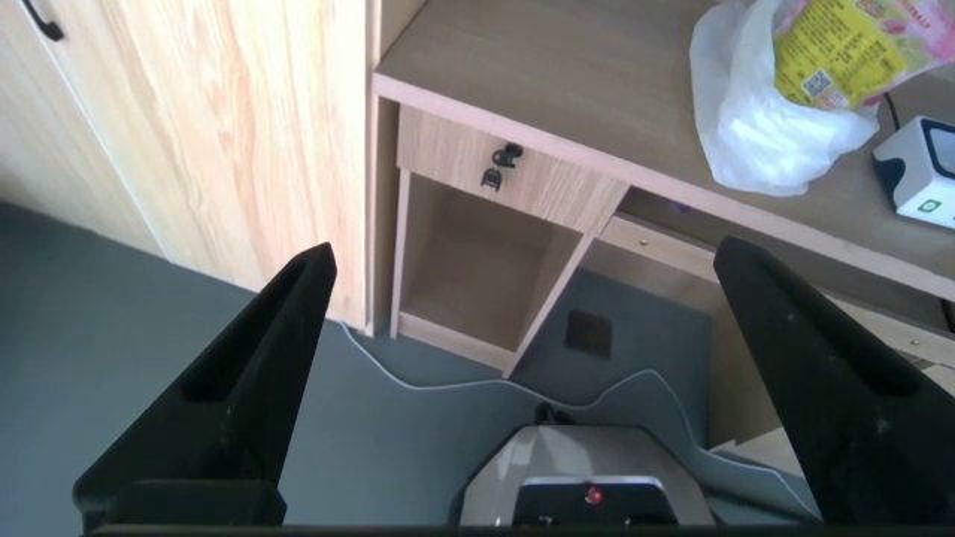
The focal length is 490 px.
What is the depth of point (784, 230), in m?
0.520
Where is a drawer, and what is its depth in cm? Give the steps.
Pixel: (552, 188)
Endpoints: (398, 135), (614, 211)
Size in the image = √((614 - 398)² + (211 - 135)²) = 229 px
Real size ≈ 27.1 cm
Depth = focal length × real size / size in the image = 490 × 27.1 / 229 = 58.0 cm
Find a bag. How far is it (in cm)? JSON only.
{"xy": [773, 140], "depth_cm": 46.3}
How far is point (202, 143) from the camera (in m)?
0.661
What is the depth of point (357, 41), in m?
0.486
